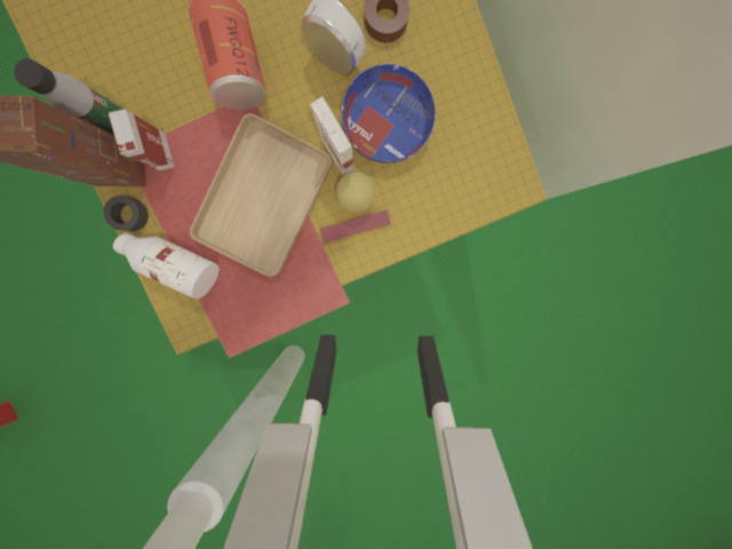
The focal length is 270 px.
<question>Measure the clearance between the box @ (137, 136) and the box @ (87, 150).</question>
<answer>~15mm</answer>
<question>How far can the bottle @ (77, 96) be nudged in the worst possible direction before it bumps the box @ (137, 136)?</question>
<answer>~20mm</answer>
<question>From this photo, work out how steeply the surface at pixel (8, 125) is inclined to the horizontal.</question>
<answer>~0°</answer>
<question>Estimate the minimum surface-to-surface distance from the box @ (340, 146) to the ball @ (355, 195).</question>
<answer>~6mm</answer>
